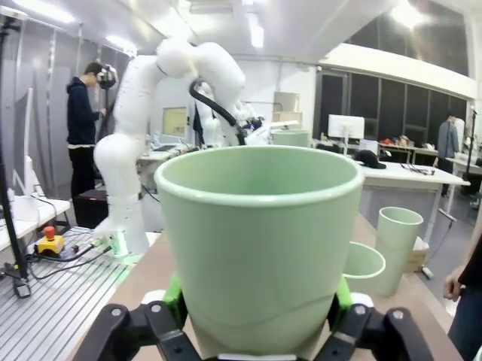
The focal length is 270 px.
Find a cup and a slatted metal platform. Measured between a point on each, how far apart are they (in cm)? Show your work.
Cup: at (260, 235), depth ≈ 6.6 cm
Slatted metal platform: at (42, 326), depth ≈ 47.4 cm
Offset across the image ≈ 58.2 cm
Depth offset = 47.4 − 6.6 = 40.8 cm
Straight-line distance = √(offset across the image² + depth offset²) = √(58.2² + 40.8²) = 71.1 cm
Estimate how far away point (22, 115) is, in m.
0.72
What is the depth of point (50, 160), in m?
3.10
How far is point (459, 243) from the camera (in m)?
2.49
